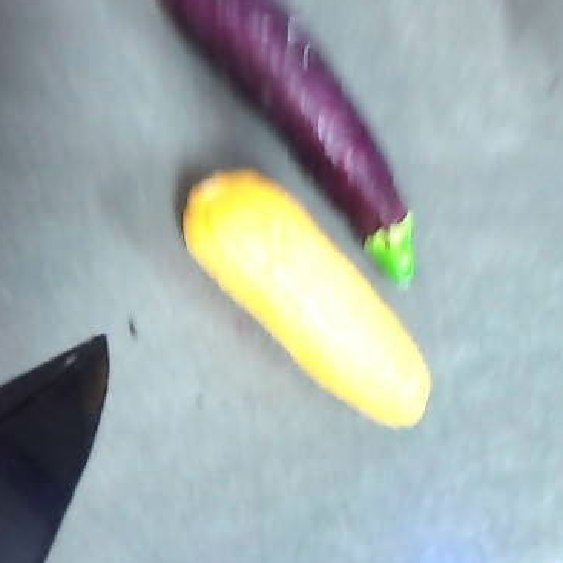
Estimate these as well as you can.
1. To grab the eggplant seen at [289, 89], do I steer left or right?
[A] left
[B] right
A
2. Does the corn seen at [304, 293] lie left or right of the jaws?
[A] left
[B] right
A
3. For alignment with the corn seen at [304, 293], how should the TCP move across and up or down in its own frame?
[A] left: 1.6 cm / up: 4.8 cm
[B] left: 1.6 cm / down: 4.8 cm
B
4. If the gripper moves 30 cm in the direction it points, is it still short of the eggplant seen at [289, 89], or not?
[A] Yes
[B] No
B
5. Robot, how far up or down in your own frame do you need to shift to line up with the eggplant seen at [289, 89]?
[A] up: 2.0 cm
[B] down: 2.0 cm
A
